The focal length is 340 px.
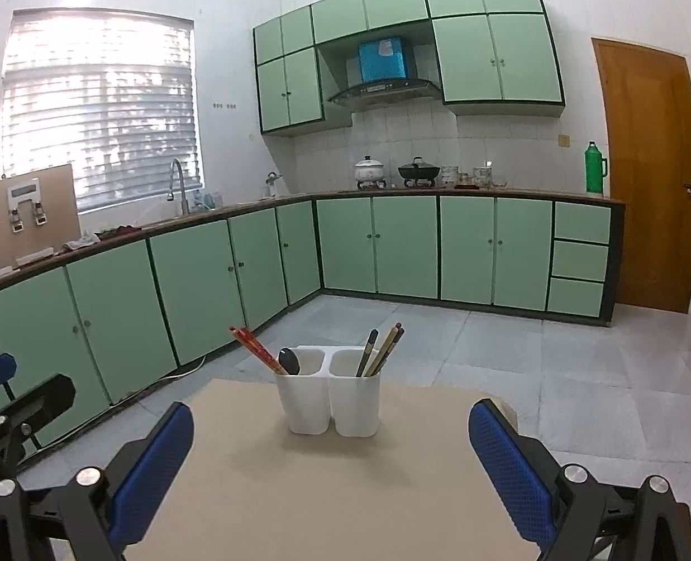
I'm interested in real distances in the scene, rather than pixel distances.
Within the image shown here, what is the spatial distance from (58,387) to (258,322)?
2023 mm

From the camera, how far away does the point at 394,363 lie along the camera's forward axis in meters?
1.639

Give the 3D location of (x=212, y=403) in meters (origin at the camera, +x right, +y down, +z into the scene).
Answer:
(-0.250, 0.231, 0.585)

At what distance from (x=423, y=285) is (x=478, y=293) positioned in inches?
15.31

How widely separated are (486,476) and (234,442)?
37.9 cm

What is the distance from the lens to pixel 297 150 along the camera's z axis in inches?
122.99

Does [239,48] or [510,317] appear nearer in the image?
[510,317]

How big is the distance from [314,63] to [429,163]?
3.959 ft

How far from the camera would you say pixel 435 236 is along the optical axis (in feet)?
7.116

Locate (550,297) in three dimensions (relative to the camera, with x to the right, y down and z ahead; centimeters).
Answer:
(128.5, 8.7, 188.0)

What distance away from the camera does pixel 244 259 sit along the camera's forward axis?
1943 millimetres

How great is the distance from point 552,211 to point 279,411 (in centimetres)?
189.0

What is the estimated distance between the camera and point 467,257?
6.892 ft

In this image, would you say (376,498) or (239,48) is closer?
(376,498)

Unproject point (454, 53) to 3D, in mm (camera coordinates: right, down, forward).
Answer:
(713, -1475, 1793)

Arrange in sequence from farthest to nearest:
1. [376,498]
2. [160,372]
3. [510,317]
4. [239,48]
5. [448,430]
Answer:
[239,48]
[510,317]
[160,372]
[448,430]
[376,498]

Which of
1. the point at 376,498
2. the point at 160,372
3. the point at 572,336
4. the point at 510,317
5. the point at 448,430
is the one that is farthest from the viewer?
the point at 510,317

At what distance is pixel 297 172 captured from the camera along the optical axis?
3.191 meters

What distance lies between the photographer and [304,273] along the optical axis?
2517mm

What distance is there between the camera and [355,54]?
2479mm

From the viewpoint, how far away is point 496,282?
6.710ft

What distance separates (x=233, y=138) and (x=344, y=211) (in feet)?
3.557

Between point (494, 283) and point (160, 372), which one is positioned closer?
point (160, 372)
